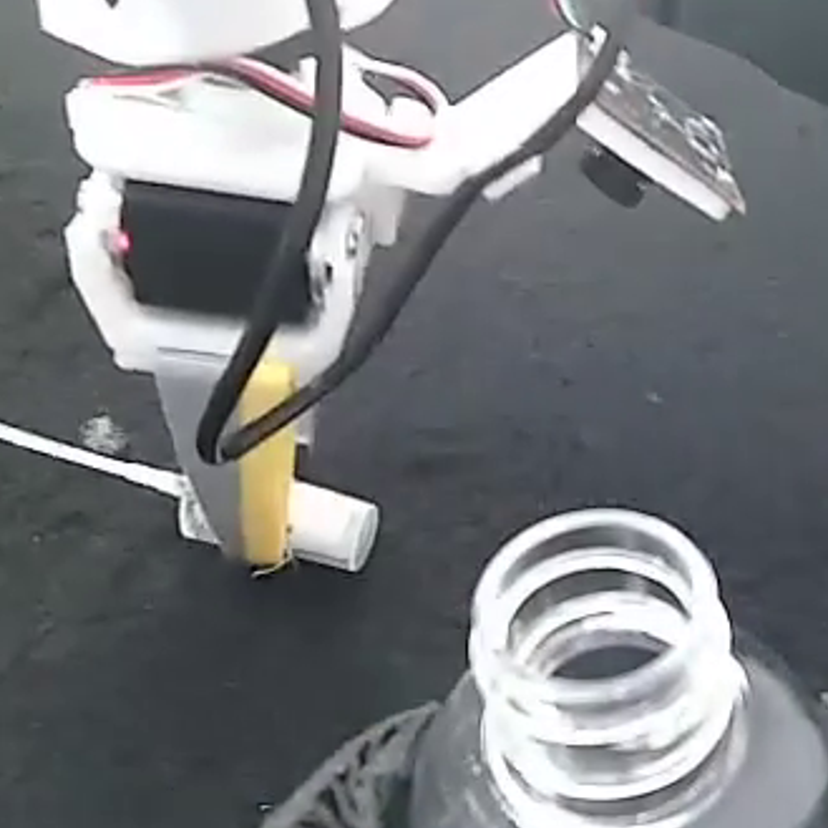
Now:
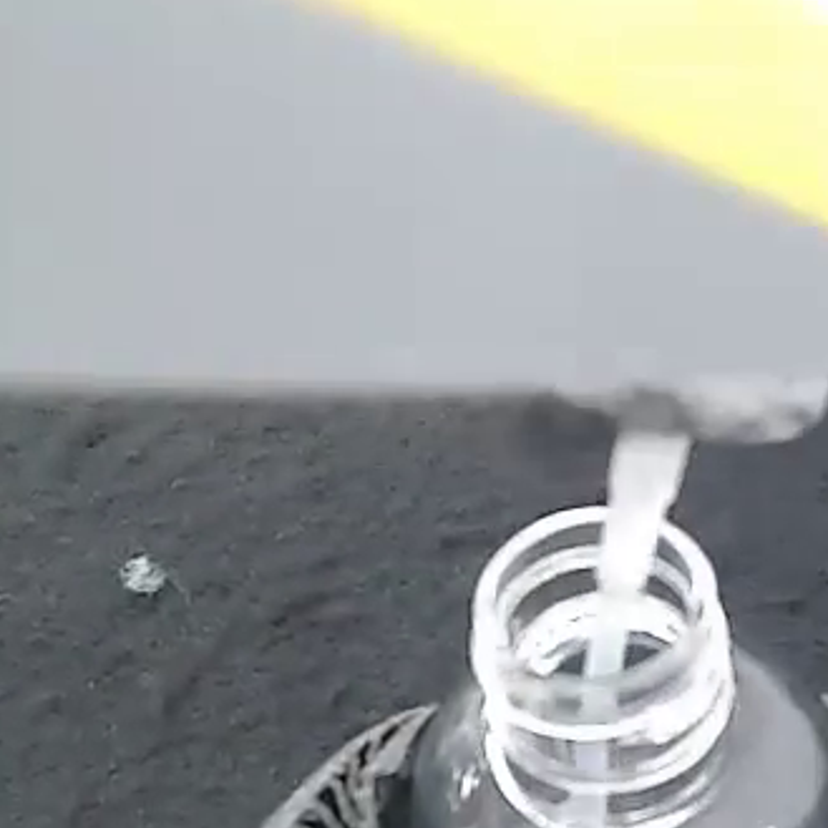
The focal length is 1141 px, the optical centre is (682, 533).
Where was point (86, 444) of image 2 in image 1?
[56, 286]
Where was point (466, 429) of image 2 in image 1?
[452, 348]
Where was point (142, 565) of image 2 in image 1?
[104, 424]
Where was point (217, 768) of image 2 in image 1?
[159, 647]
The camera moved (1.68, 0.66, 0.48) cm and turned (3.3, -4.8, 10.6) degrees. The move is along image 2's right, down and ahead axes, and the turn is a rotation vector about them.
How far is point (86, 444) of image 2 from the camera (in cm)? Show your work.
In image 1: (56, 286)
Lens distortion: small
With the camera's turn undone = (56, 286) rotated by (-3.3, 4.8, -10.6) degrees = (152, 467)
Parallax in x = 152 - 86 = 66 px
Pixels from centre = 152 - 682 = -530 px
Depth = (focal length * move right - pixels from centre * move ahead) / parallax = (1141 * 1.68 - (-530) * 0.48) / 66 = (1916.88 - (-254.4)) / 66 = 2171.28 / 66 = 32.9 cm
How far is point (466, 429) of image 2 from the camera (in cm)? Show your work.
In image 1: (452, 348)
Lens distortion: small
With the camera's turn undone = (452, 348) rotated by (-3.3, 4.8, -10.6) degrees = (527, 452)
Parallax in x = 527 - 466 = 61 px
Pixels from centre = 527 - 682 = -155 px
Depth = (focal length * move right - pixels from centre * move ahead) / parallax = (1141 * 1.68 - (-155) * 0.48) / 61 = (1916.88 - (-74.4)) / 61 = 1991.28 / 61 = 32.6 cm
